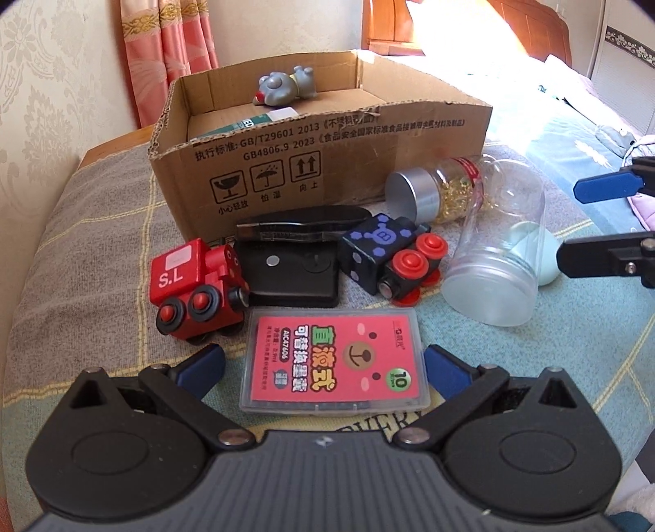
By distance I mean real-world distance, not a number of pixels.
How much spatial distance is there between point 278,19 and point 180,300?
140.3 centimetres

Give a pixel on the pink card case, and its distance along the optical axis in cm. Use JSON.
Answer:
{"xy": [334, 361], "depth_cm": 13.8}

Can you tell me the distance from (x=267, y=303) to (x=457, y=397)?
119 millimetres

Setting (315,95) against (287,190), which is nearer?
(287,190)

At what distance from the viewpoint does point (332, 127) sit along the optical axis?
165 mm

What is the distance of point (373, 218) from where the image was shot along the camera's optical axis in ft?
0.586

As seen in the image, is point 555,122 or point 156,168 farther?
point 555,122

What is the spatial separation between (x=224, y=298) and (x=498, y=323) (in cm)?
14.8

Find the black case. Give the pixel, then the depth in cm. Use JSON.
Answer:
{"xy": [293, 278], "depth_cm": 17.4}

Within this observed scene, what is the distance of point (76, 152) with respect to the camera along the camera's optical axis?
320 millimetres

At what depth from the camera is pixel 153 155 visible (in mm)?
138

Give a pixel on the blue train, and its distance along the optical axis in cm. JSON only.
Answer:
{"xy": [389, 254], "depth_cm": 15.9}

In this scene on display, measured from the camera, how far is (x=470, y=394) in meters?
0.076

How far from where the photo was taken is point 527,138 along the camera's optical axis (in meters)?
0.596

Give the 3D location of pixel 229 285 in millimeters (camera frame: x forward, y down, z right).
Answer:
(146, 5, -46)

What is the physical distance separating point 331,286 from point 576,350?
0.170 meters

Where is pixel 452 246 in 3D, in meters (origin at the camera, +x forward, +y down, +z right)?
(0.202, -0.020, 0.092)

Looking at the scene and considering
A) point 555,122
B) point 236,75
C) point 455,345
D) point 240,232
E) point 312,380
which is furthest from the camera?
point 555,122

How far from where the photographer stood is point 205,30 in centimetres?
70.1

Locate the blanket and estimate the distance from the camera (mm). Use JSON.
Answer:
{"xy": [94, 254], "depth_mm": 189}

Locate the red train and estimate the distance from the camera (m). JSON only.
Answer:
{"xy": [192, 286], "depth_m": 0.141}

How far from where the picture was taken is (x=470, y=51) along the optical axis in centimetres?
102.8
